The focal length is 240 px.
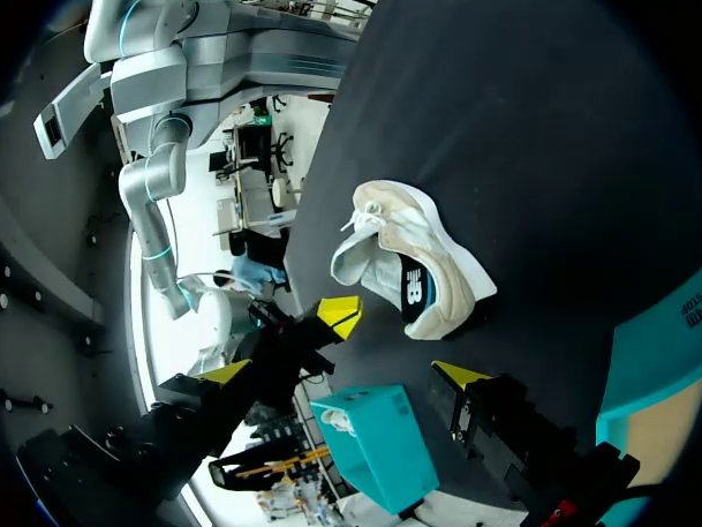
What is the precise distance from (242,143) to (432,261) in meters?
4.693

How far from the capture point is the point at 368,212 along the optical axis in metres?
0.323

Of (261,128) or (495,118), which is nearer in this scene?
(495,118)

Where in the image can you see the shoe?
(408, 262)

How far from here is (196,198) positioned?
139.86 inches

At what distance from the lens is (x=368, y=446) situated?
0.377 meters

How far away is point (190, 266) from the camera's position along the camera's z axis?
3.061 meters

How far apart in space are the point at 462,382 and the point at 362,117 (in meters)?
0.502

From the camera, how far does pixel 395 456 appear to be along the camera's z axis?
15.02 inches

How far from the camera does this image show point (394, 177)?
39.7 cm

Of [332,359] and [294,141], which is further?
[294,141]

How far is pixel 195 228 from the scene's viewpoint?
3.330 meters

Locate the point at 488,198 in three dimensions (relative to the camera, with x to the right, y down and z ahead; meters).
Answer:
(0.167, -0.080, 0.256)

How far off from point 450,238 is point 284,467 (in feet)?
8.805

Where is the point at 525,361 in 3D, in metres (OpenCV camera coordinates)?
(0.218, 0.118, 0.228)

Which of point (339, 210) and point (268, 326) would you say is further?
point (339, 210)

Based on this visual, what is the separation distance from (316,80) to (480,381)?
0.955 metres

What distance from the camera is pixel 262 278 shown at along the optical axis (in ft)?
8.052
